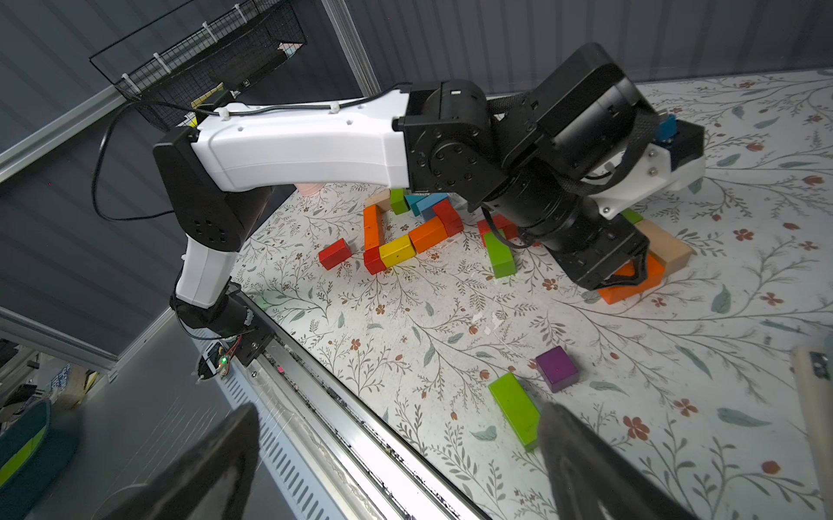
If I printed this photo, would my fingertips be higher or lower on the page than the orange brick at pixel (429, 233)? Lower
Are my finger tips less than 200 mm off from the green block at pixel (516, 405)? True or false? False
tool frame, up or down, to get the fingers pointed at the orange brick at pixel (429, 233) Down
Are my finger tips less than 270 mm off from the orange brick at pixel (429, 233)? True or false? False
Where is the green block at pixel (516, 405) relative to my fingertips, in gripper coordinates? 111 mm right / 168 mm down / 137 mm forward
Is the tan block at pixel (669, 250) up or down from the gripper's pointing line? Down
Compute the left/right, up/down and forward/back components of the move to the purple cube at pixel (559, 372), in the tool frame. 156 mm right / 143 mm down / 153 mm forward
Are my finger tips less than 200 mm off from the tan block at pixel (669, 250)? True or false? False
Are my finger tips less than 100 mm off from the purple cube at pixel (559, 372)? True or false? False
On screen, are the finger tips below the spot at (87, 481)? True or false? False
